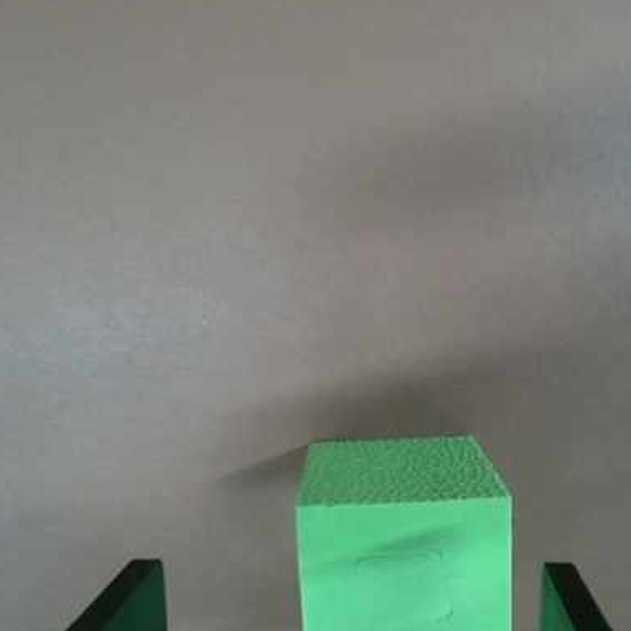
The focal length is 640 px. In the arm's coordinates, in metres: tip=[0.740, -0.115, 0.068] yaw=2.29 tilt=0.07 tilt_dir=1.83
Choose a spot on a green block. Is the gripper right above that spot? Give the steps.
Green block: pixel (404, 588)
Spot straight below the gripper: (352, 573)
Gap right in the picture ≈ 0.015 m
Gap up in the picture ≈ -0.005 m
Picture right, in the arm's axes = (cos(yaw), sin(yaw)) = (cos(2.29), sin(2.29)) = (-0.659, 0.752)
Picture up, in the arm's axes = (-sin(yaw), cos(yaw)) = (-0.752, -0.659)
Move = gap right × picture right + gap up × picture up = 0.015 × (-0.659, 0.752) + (-0.005) × (-0.752, -0.659) = (-0.006, 0.015) m
New position = tip + move = (0.740, -0.115) + (-0.006, 0.015) = (0.734, -0.100) m
Distance to move = √((-0.006)² + 0.015²) = 0.016 m
Lined up (within 0.02 m)? 0.016 < 0.02, so yes
